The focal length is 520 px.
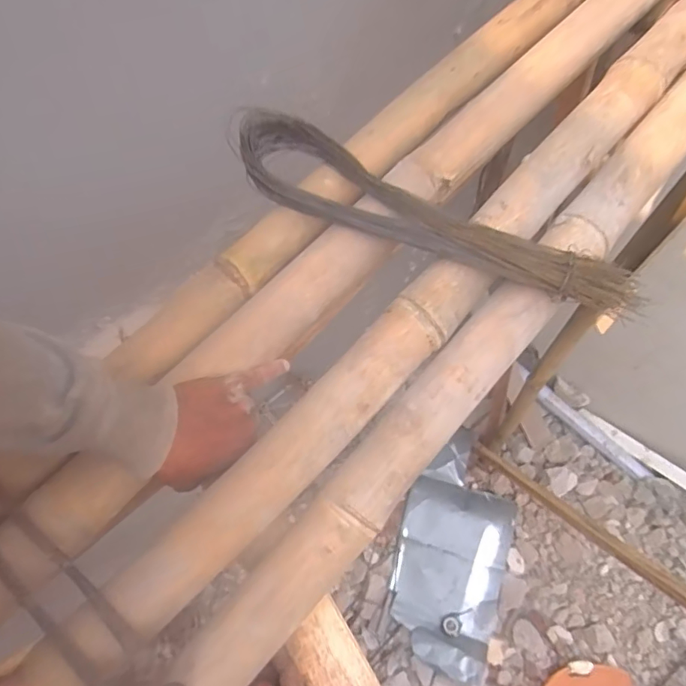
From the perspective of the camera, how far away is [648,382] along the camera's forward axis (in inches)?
72.73

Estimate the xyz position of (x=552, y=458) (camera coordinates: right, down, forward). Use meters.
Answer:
(0.895, 0.493, 2.236)

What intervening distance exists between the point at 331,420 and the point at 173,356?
6.65 inches

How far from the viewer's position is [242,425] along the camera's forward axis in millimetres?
475

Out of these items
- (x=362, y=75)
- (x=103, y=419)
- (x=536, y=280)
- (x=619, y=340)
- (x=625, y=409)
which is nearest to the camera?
(x=103, y=419)

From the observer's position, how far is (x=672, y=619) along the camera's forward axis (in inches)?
72.86

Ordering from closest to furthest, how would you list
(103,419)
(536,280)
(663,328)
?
(103,419) → (536,280) → (663,328)

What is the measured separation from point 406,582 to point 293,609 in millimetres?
1844

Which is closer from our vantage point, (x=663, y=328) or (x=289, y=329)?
(x=289, y=329)

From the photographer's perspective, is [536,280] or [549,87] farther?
[549,87]

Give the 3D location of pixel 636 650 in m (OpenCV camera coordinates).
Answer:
(1.043, 1.091, 1.855)

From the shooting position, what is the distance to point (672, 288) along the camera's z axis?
5.115 feet

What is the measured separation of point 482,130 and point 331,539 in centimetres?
43.1

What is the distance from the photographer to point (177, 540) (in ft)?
1.392

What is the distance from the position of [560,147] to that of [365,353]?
291 millimetres

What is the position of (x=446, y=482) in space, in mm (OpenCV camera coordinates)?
(428, 577, 2165)

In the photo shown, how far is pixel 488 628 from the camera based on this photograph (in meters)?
1.974

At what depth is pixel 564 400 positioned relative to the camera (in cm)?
227.5

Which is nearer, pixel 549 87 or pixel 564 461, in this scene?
pixel 549 87

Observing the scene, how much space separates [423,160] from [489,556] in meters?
1.913

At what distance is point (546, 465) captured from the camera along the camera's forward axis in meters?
2.184

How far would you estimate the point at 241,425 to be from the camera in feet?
1.555

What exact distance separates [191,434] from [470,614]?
195.3 cm
